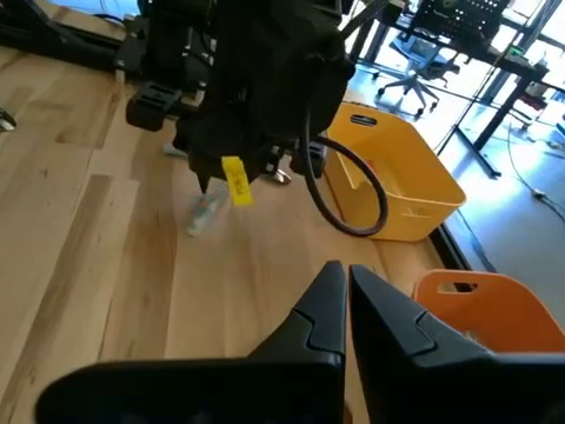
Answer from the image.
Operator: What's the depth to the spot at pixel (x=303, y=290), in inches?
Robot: Approx. 14.6 inches
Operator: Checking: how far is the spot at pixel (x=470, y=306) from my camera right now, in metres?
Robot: Approx. 0.361 metres
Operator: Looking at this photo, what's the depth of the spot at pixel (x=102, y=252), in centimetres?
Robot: Approx. 33.6 centimetres
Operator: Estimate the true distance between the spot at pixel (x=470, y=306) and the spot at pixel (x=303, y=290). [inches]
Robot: Approx. 6.6 inches
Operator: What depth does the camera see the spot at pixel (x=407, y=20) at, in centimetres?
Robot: Approx. 207.0 centimetres
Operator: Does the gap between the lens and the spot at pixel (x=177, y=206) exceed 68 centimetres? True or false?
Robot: False
